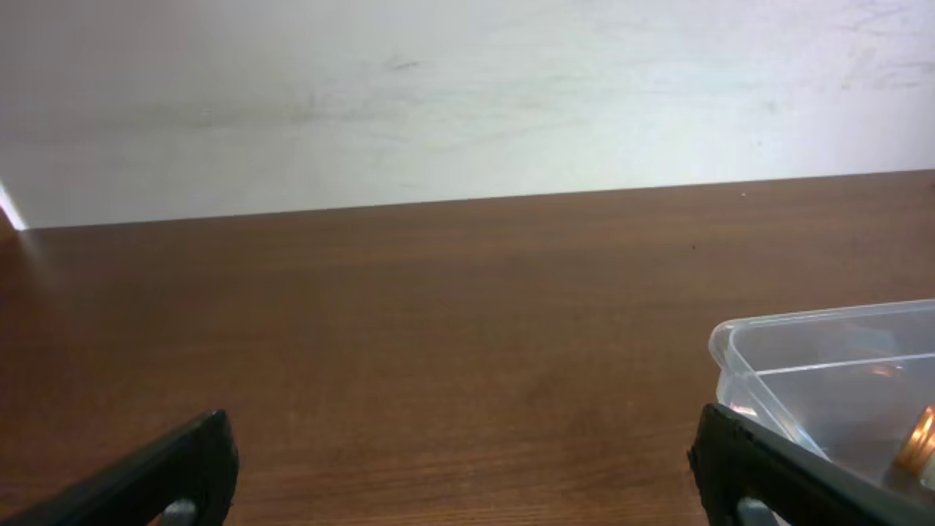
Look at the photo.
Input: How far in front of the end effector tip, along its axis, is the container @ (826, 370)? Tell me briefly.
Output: 13.5 centimeters along the approach axis.
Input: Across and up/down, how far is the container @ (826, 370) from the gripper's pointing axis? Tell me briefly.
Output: Move 19.6 centimeters to the right and 9.3 centimeters down.
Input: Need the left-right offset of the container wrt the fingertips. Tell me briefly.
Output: It comes to 19.6 centimeters to the right.
